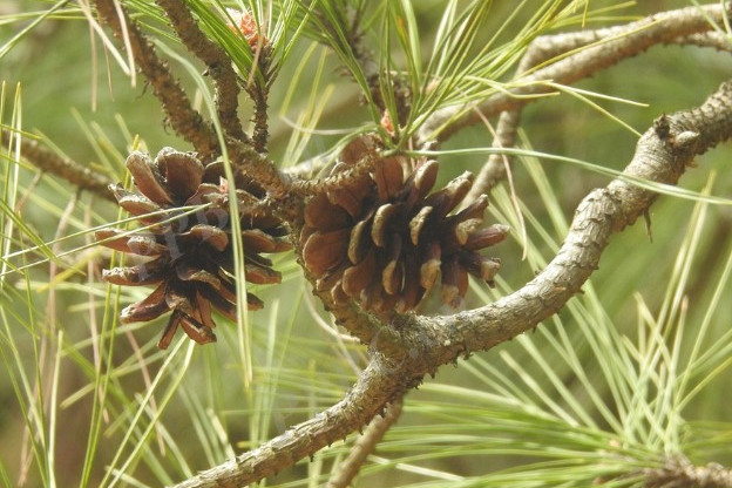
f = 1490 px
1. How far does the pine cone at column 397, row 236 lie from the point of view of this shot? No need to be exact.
43 cm
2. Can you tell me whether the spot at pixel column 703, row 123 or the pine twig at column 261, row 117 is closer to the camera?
The pine twig at column 261, row 117
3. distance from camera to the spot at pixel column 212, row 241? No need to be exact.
43 cm
